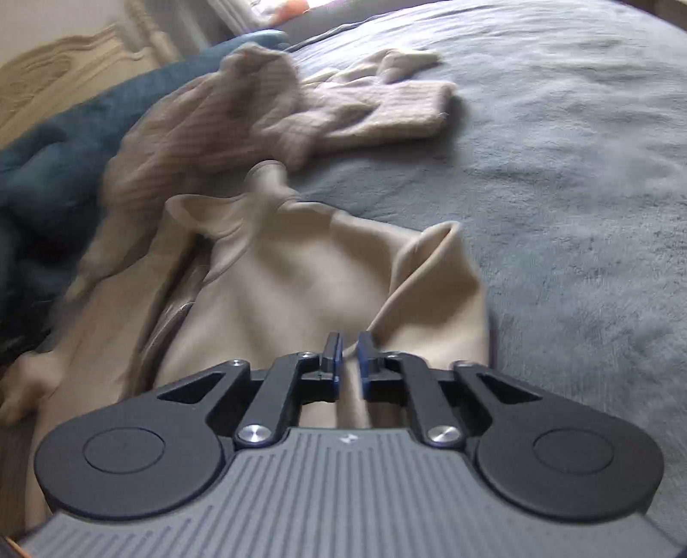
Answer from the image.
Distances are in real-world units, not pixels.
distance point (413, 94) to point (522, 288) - 234 mm
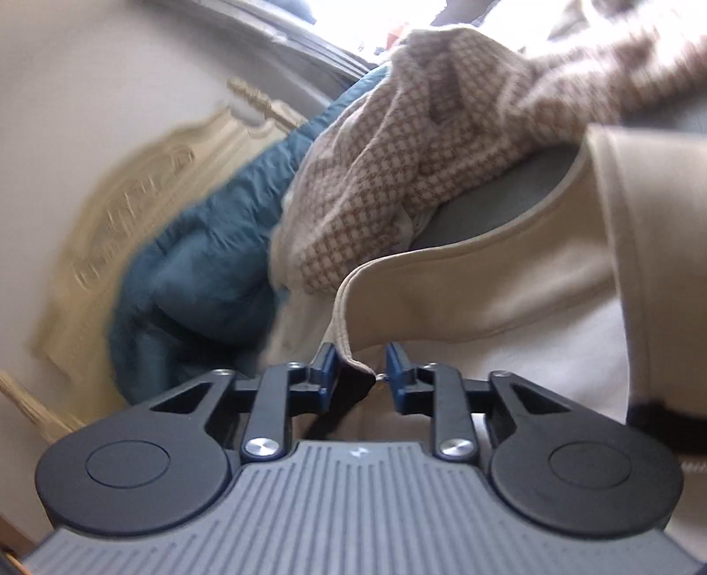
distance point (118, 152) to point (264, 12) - 1179 mm
